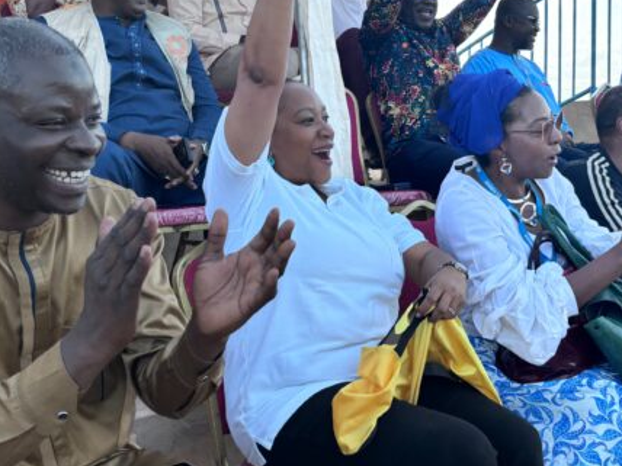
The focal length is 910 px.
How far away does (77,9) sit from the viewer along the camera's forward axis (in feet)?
12.3

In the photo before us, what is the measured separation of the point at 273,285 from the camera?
153cm

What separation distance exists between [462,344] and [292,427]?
498 mm

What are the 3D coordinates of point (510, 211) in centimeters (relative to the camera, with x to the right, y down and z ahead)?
(65, -7, 296)

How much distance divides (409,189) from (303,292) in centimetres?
217

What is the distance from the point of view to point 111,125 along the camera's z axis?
3637 mm

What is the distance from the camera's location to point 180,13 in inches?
188

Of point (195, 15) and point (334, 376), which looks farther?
point (195, 15)

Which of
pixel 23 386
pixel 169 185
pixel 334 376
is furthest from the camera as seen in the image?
pixel 169 185

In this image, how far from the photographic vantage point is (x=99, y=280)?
1.37 meters

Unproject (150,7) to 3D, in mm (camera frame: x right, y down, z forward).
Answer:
(-772, -1084, 4389)

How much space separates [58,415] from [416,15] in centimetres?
392

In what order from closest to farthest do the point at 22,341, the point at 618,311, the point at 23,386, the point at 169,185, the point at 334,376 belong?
the point at 23,386
the point at 22,341
the point at 334,376
the point at 618,311
the point at 169,185

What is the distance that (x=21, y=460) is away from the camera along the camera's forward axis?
4.92ft

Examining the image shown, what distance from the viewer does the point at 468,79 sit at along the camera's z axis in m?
3.20

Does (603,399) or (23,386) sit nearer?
(23,386)

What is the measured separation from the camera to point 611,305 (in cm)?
280

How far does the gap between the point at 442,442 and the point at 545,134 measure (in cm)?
130

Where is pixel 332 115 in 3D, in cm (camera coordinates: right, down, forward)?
(8, -46, 358)

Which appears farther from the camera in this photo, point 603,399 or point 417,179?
point 417,179

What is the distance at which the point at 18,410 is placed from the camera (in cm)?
138

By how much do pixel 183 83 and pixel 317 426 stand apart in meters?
2.07

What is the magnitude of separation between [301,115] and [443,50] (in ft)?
8.41
